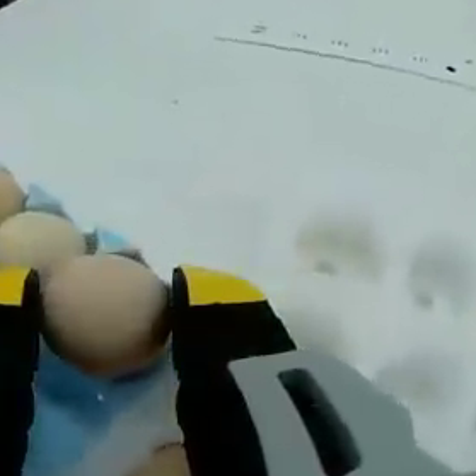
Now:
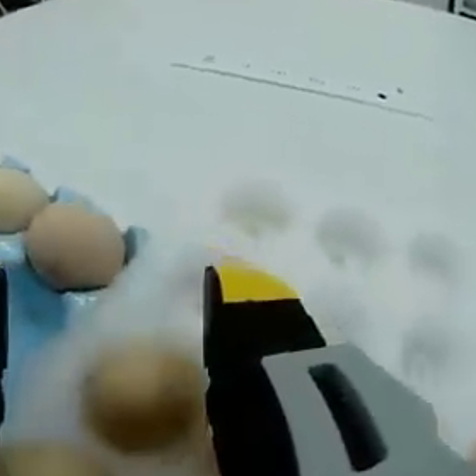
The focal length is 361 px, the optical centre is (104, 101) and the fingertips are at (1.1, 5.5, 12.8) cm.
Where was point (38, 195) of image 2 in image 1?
[71, 237]
